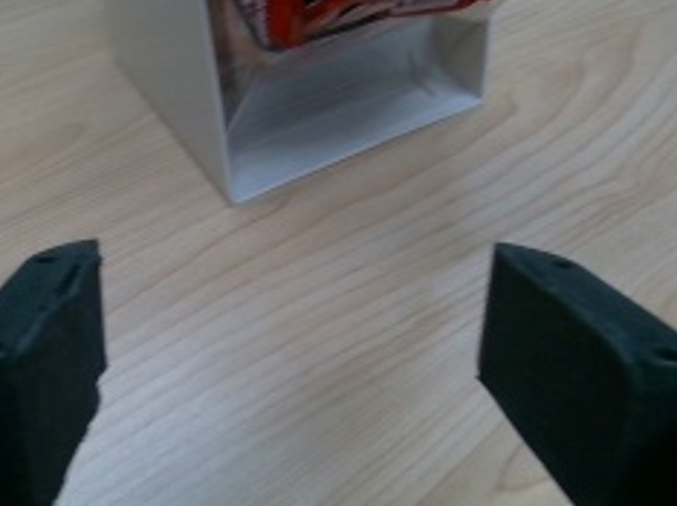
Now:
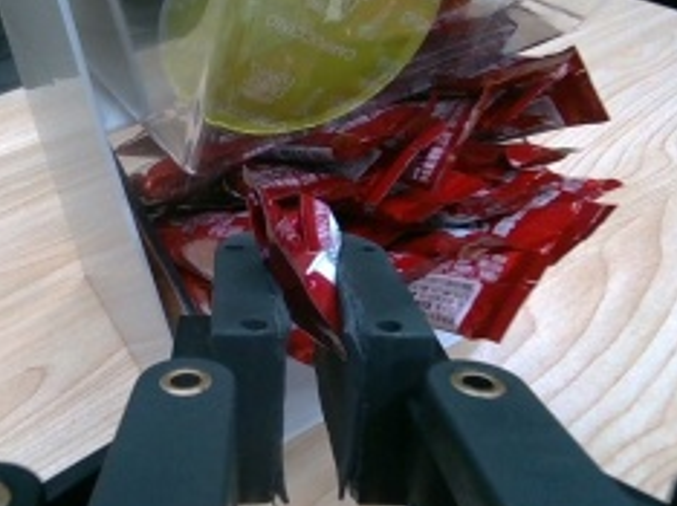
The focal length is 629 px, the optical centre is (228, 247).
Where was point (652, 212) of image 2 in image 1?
[627, 33]
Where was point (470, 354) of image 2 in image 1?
[457, 125]
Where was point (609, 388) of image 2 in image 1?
[574, 153]
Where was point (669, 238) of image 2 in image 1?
[641, 52]
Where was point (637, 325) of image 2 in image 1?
[604, 111]
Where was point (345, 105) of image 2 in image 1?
out of view
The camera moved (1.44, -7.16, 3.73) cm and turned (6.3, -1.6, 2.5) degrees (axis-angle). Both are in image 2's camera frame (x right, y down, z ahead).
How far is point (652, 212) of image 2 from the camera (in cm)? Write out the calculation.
Same point in image 1: (627, 33)
Lens distortion: small
With the camera's turn undone = (627, 33) rotated by (-6.3, 1.6, -2.5) degrees = (630, 88)
Shift in y = 88 − 212 = -124 px
Pixels from centre = 88 − 247 = -159 px
Depth = (focal length × move down − pixels from centre × move ahead) ÷ shift = (629 × (-7.16) − (-159) × 3.73) ÷ (-124) = (-4503.64 − (-593.07)) ÷ (-124) = -3910.57 ÷ (-124) = 31.5 cm
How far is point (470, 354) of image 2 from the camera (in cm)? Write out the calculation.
Same point in image 1: (457, 125)
Lens distortion: small
With the camera's turn undone = (457, 125) rotated by (-6.3, 1.6, -2.5) degrees = (469, 184)
Shift in y = 184 − 354 = -170 px
Pixels from centre = 184 − 247 = -63 px
Depth = (focal length × move down − pixels from centre × move ahead) ÷ shift = (629 × (-7.16) − (-63) × 3.73) ÷ (-170) = (-4503.64 − (-234.99)) ÷ (-170) = -4268.65 ÷ (-170) = 25.1 cm
